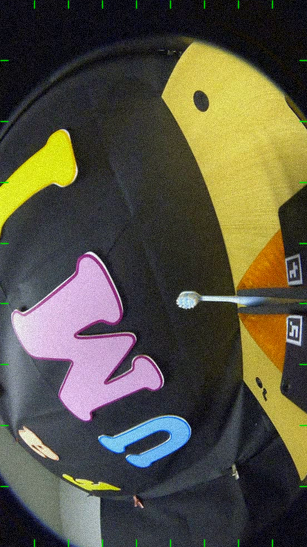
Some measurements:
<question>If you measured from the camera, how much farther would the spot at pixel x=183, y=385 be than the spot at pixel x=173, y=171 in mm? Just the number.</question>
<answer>66</answer>
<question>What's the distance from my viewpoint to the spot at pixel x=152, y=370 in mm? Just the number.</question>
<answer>380</answer>
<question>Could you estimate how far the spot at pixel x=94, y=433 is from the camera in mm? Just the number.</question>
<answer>346</answer>
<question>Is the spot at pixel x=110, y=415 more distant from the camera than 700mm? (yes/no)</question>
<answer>No.</answer>
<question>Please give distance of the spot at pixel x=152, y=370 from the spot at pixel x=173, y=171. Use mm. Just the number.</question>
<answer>463</answer>
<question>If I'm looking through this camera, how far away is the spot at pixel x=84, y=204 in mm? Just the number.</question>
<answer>303</answer>
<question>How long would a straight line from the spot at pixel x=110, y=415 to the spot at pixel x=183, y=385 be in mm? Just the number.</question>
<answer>251</answer>
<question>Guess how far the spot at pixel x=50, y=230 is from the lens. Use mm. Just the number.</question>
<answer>288</answer>
